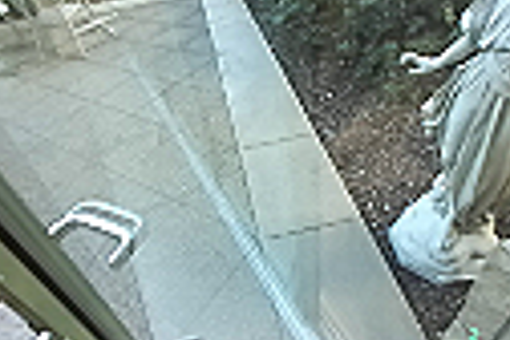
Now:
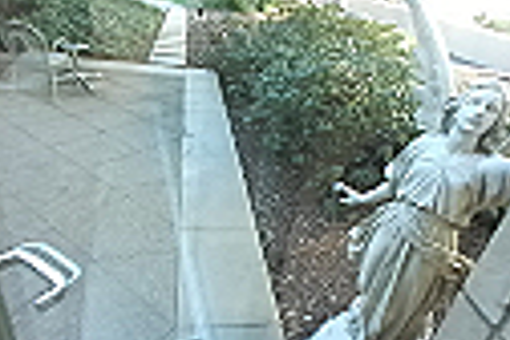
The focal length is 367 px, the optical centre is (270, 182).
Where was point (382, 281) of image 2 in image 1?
[471, 148]
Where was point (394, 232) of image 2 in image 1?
[483, 90]
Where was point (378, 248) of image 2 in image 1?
[462, 114]
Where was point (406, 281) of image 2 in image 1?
[501, 141]
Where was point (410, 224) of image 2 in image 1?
[504, 75]
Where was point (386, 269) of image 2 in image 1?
[475, 134]
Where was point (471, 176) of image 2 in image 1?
out of view
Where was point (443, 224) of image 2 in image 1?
out of view
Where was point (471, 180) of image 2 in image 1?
out of view
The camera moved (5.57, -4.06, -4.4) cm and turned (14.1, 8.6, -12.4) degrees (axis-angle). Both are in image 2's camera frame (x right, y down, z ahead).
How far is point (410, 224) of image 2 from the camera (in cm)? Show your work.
Same point in image 1: (504, 75)
Lens distortion: small
Without the rotation = (504, 75) rotated by (-14.1, -8.6, 12.4) degrees = (435, 214)
Parallax in x = 435 - 410 = 25 px
Pixels from centre = 435 - 270 = 165 px
Depth = (focal length × move right - pixels from centre × move ahead) / parallax = (367 × 5.57 - 165 × (-4.4)) / 25 = (2044.19 - (-726)) / 25 = 2770.19 / 25 = 110.8 cm
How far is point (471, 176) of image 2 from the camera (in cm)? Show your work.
Same point in image 1: out of view, so can't triangulate
Depth by eye ≈ 103.1 cm
